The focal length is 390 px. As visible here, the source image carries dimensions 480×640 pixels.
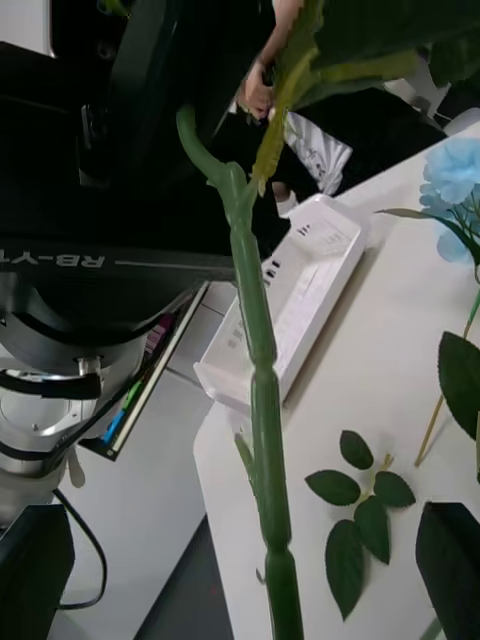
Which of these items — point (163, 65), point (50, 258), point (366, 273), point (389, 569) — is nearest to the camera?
point (163, 65)

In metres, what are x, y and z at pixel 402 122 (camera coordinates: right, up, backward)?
(0.534, 0.634, -1.241)

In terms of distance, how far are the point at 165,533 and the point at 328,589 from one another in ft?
7.99

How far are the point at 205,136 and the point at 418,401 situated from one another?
13.59 inches

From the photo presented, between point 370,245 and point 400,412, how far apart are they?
1.109 feet

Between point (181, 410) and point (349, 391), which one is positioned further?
point (181, 410)

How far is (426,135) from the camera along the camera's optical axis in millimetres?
1217

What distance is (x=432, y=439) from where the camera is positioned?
333 millimetres

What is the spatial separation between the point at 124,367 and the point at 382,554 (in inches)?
10.28

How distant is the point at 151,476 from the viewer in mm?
2397

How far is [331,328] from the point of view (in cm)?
61.4

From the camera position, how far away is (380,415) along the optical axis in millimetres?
409

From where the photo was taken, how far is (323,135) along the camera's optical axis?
1378mm

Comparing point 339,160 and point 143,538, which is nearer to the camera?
point 339,160

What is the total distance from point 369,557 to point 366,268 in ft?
1.35

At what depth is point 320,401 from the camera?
53.4 cm

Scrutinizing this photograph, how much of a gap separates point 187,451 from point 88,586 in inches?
39.67

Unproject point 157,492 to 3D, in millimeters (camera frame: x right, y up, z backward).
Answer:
(-478, -1059, -2420)

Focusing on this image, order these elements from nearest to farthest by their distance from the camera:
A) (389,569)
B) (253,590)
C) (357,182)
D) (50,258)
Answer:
(50,258)
(389,569)
(253,590)
(357,182)

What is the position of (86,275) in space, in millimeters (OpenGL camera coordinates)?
(-48, 15, -127)

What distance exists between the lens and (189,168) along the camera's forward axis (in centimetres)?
11.5

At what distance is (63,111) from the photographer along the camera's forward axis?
117mm

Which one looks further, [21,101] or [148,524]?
[148,524]
